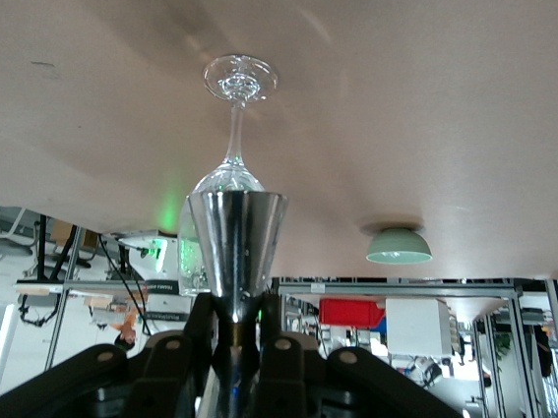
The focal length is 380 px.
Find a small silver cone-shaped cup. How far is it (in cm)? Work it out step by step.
Position in the image: (236, 221)
Edge pixels: (238, 191), (238, 322)
Apparent span = 322 - 191 = 131 px
Actual span ~ 4.9 cm
Depth = focal length * actual span / apparent span = 380 * 4.9 / 131 = 14.2 cm
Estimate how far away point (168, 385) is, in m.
0.092
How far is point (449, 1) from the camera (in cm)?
25.8
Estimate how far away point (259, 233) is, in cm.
14.0
